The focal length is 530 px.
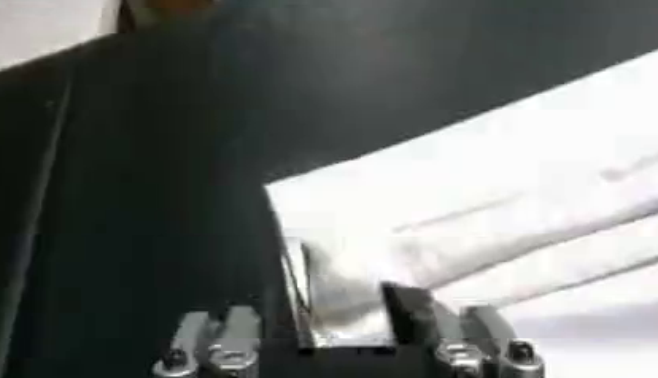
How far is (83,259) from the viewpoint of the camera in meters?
0.36

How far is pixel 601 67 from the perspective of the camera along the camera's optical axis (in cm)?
38.8

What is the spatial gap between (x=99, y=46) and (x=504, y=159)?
471 mm

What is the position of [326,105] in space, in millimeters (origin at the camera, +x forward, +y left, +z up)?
(423, 2, 68)

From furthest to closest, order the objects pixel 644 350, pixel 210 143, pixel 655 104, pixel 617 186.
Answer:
pixel 210 143, pixel 655 104, pixel 617 186, pixel 644 350

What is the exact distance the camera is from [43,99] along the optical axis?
520mm

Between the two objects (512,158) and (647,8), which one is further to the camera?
(647,8)

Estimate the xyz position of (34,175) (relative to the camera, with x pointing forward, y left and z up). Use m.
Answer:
(0.434, 0.251, 0.012)

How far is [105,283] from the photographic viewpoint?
33.7cm

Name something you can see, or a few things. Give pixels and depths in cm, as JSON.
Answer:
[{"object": "white T-shirt", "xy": [565, 216], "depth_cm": 27.7}]

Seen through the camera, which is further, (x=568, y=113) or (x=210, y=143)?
(x=210, y=143)

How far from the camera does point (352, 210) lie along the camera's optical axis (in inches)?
12.68

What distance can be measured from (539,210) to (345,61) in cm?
23.8

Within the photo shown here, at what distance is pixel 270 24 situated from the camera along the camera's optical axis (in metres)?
0.54

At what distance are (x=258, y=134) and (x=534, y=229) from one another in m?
0.22

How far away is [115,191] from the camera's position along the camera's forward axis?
1.310ft

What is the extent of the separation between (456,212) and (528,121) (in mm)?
94

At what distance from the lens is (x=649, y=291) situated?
0.24 meters
